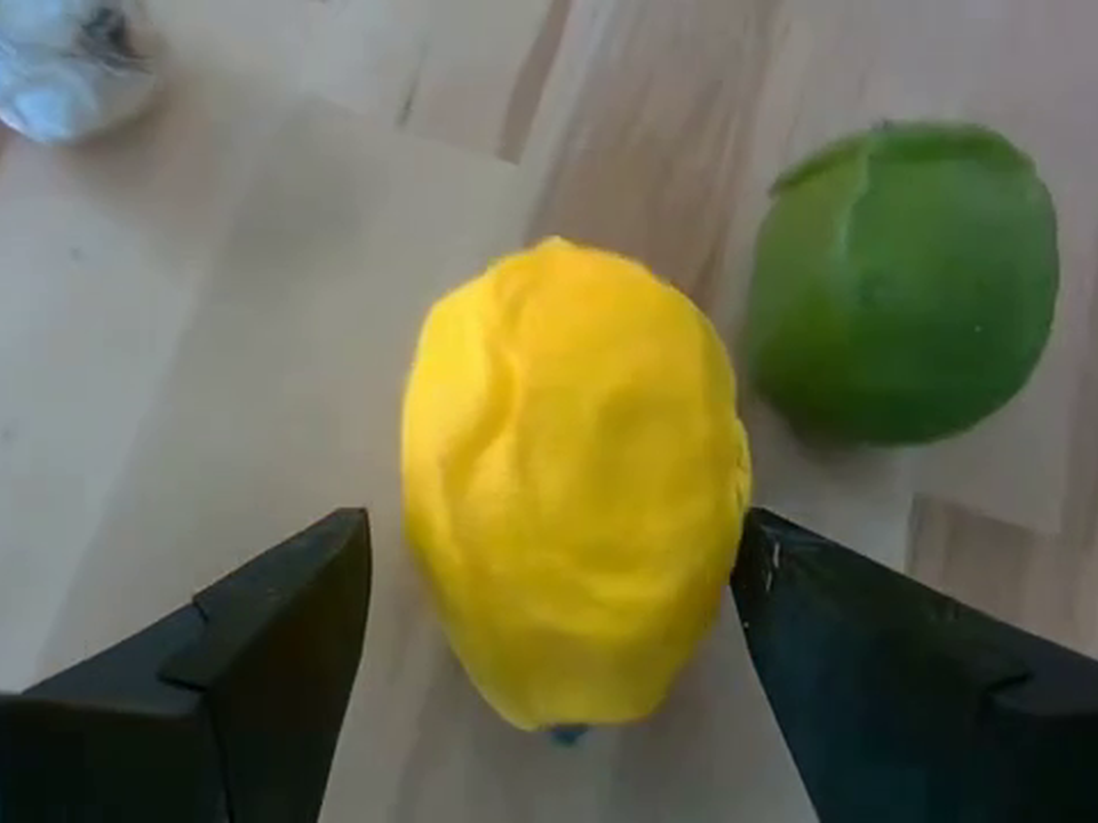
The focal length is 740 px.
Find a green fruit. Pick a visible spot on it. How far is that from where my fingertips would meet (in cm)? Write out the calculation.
Where the fingertips would meet: at (560, 547), depth: about 11.0 cm
Green fruit: at (900, 282), depth: about 10.4 cm
Forward = object depth - fingertip depth = 10.4 - 11.0 = -0.6 cm
Right of the fingertips: about 4.8 cm
Down from the fingertips: about -3.8 cm
Distance = sqrt(forward^2 + right^2 + down^2) = sqrt((-0.6)^2 + 4.8^2 + (-3.8)^2) = 6.2 cm
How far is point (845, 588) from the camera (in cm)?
7.8
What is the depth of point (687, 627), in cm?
8.9
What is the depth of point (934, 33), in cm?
16.5
